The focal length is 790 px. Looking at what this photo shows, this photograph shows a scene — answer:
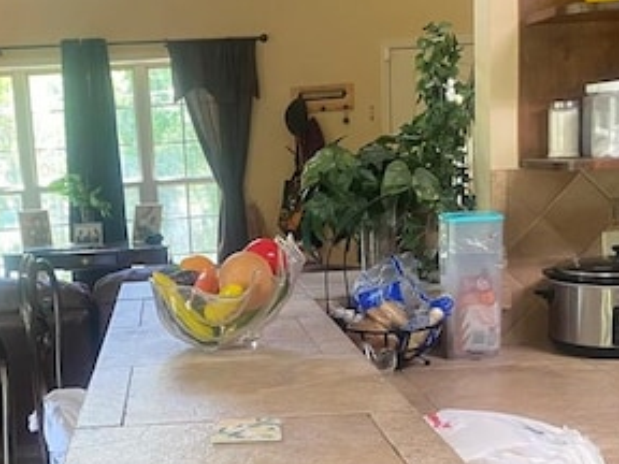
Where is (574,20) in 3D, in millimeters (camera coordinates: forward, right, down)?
(1968, 611, -497)

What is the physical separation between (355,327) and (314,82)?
15.7ft

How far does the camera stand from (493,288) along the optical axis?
75.7 inches

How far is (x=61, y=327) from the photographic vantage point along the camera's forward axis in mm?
2508

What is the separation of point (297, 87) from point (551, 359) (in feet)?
15.2

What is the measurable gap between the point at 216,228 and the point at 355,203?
464 cm

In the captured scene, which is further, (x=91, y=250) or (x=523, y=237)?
(x=91, y=250)

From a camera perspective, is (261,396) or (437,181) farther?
(437,181)

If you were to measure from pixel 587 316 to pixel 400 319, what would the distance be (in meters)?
0.48

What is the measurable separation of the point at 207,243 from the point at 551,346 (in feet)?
15.2

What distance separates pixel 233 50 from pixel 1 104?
190cm

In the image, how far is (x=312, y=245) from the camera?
1.89m

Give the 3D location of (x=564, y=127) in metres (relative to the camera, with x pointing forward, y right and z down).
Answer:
(1.94, 0.58, -0.24)

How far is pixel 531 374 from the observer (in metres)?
1.83

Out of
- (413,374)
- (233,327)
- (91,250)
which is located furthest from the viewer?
(91,250)

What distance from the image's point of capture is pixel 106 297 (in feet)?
8.89

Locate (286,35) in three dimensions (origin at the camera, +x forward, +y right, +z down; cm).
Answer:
(625, -19, -155)

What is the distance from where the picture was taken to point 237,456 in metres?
0.85

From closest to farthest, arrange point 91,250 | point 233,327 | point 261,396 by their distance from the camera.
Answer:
point 261,396
point 233,327
point 91,250

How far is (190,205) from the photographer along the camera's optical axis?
639cm

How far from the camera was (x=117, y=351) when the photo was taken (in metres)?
1.28

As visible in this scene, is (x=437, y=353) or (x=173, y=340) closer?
(x=173, y=340)

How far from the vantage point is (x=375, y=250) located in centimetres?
193
